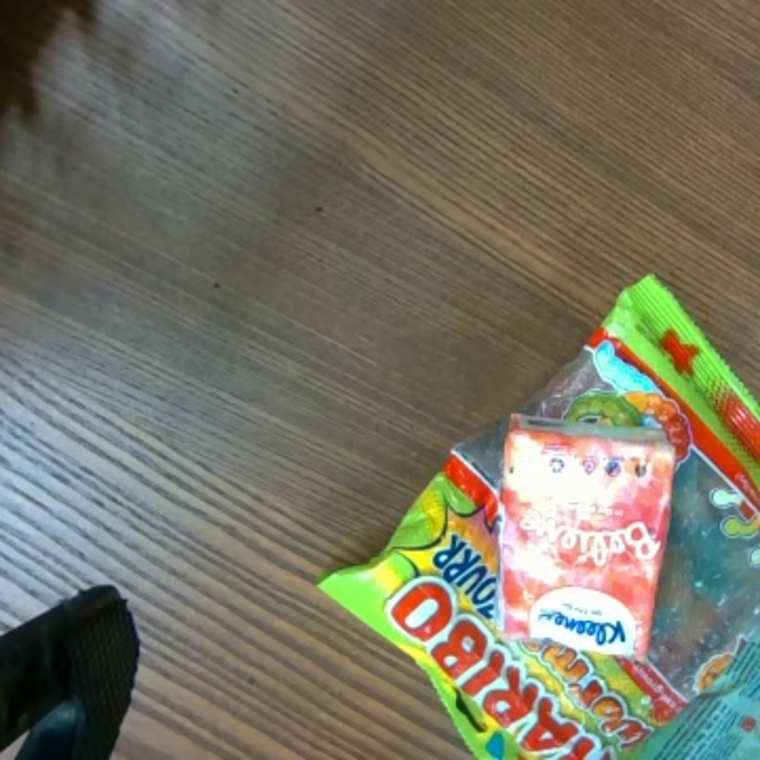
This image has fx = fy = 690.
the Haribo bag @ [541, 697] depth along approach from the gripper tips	4.0 inches
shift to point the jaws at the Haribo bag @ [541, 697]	0.9 inches to the right, then 5.5 inches down
